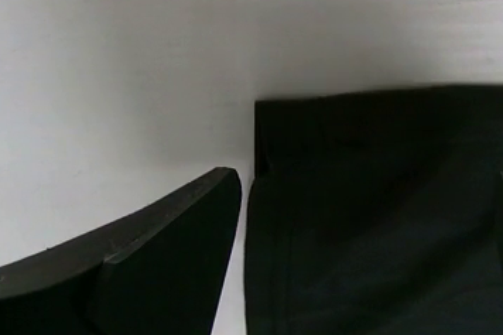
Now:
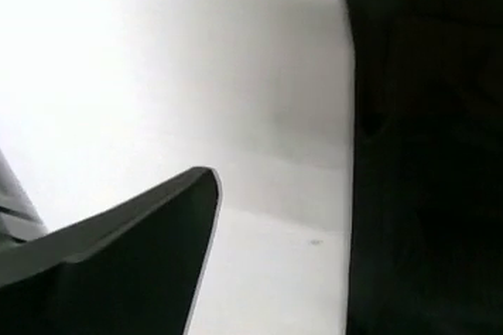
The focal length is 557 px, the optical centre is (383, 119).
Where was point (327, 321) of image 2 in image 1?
out of view
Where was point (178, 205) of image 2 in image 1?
on the gripper
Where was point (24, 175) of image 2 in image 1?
out of view
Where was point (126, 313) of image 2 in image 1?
on the gripper
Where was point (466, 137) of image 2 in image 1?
out of view
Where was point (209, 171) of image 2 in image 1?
on the gripper
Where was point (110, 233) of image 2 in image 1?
on the gripper
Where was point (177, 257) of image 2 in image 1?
on the gripper
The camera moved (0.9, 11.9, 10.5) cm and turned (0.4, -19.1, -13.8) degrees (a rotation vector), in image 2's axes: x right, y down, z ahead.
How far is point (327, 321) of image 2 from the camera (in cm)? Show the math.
In image 1: out of view, so can't triangulate
Depth ≈ 25.7 cm
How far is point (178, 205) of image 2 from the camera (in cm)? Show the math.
In image 1: it moves with the camera, so can't triangulate
Depth ≈ 12.5 cm
